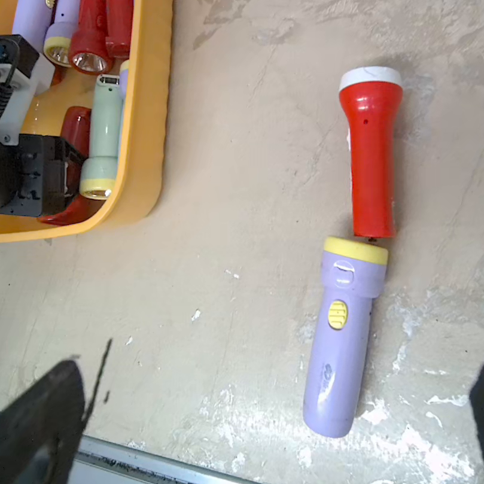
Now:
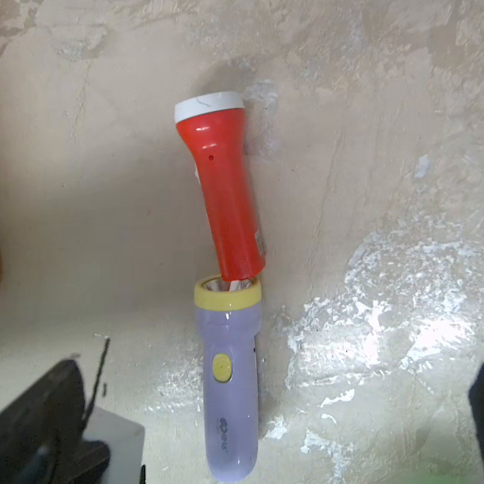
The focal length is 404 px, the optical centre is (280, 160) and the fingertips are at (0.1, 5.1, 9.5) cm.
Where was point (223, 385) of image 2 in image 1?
[335, 332]
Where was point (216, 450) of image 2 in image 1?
[314, 396]
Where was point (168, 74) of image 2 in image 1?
[337, 61]
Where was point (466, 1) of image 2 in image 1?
out of view
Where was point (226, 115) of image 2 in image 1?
[387, 87]
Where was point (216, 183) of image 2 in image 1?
[365, 144]
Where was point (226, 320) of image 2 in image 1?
[351, 268]
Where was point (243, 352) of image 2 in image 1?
[359, 308]
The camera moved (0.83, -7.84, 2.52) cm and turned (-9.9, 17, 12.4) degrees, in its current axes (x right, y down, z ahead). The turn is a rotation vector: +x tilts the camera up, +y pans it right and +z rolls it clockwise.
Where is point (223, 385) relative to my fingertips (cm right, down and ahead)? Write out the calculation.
In image 1: (335, 332)
Lens distortion: small
Corrected for the turn = (335, 332) rotated by (9.9, -17, -12.4) degrees = (242, 252)
Shift in y = 252 - 385 = -133 px
Pixels from centre = 252 - 160 = 92 px
Depth = (focal length · move down - pixels from centre · move ahead) / shift = (404 · (-7.84) - 92 · 2.52) / (-133) = (-3167.36 - 231.84) / (-133) = -3399.2 / (-133) = 25.6 cm
Right of the camera ≈ -3.6 cm
Down from the camera ≈ 13.3 cm
Offset = (right, down, depth) - fingertips = (-3.6, 13.3, 25.6) - (0.1, 5.1, 9.5) = (-3.7, 8.2, 16.1) cm
Between the fingers? no
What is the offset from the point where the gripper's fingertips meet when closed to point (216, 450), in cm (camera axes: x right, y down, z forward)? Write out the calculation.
In image 1: (314, 396)
Lens distortion: small
Corrected for the turn = (314, 396) rotated by (9.9, -17, -12.4) degrees = (235, 312)
Shift in y = 312 - 450 = -138 px
Pixels from centre = 312 - 160 = 152 px
Depth = (focal length · move down - pixels from centre · move ahead) / shift = (404 · (-7.84) - 152 · 2.52) / (-138) = (-3167.36 - 383.04) / (-138) = -3550.4 / (-138) = 25.7 cm
Right of the camera ≈ -4.1 cm
Down from the camera ≈ 17.2 cm
Offset = (right, down, depth) - fingertips = (-4.1, 17.2, 25.7) - (0.1, 5.1, 9.5) = (-4.2, 12.1, 16.2) cm
Between the fingers? no
